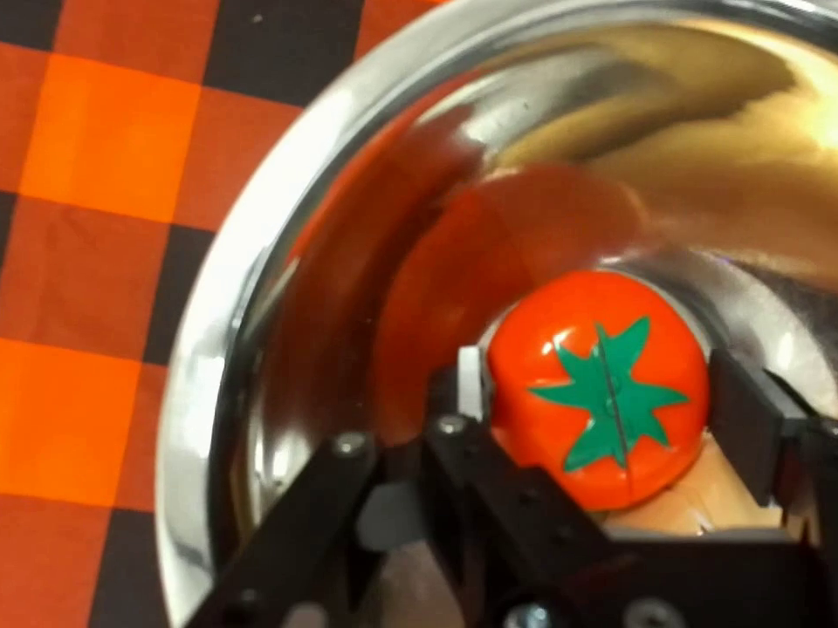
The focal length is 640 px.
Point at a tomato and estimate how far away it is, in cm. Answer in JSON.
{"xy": [595, 351], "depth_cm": 15.3}
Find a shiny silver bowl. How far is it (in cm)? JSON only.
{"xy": [766, 153], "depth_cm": 14.7}
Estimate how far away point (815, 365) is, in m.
0.167
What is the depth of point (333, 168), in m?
0.109
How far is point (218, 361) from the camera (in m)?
0.106
